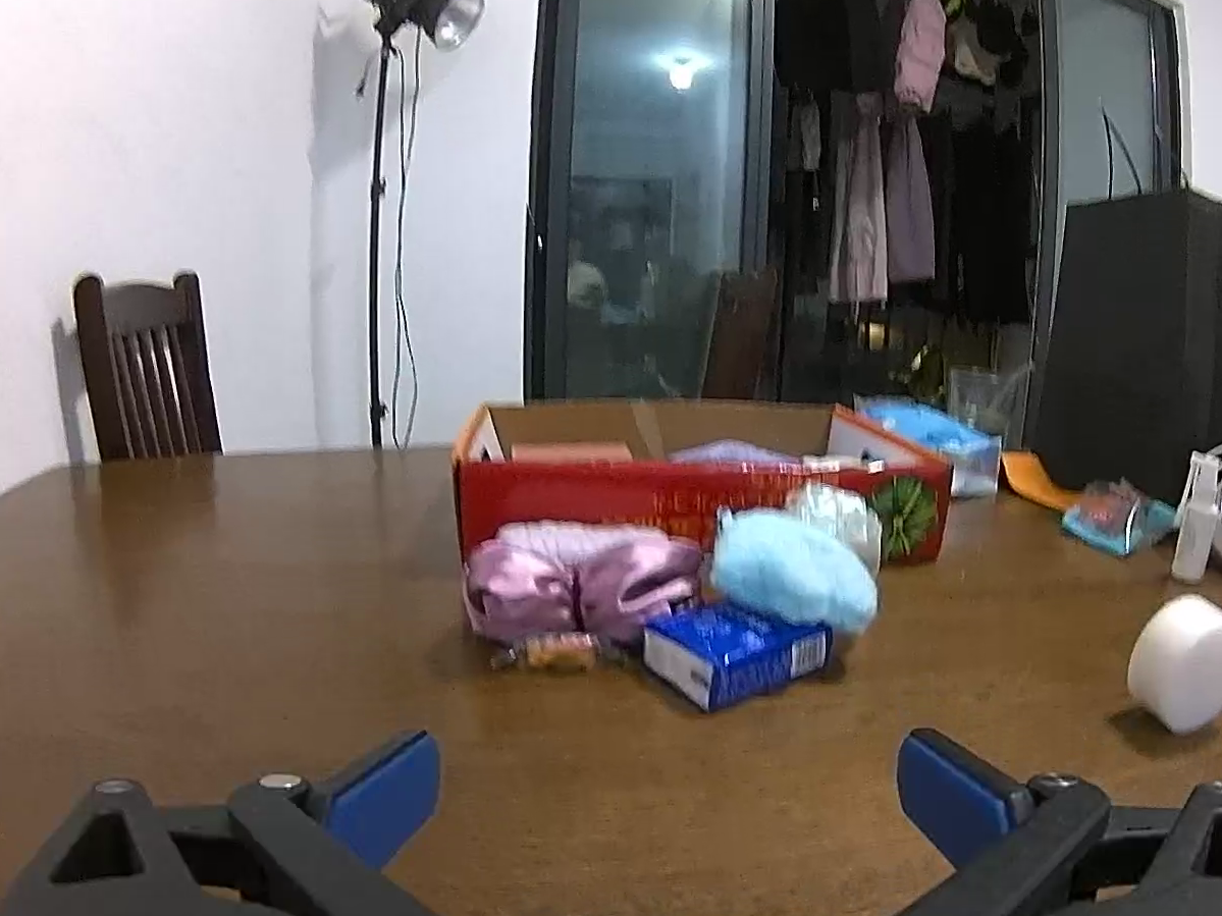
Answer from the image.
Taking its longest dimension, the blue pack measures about 8.7 cm.
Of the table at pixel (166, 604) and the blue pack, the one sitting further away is the table.
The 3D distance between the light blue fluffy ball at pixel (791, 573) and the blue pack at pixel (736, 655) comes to 4.6 cm.
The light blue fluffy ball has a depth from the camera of 33.4 cm.
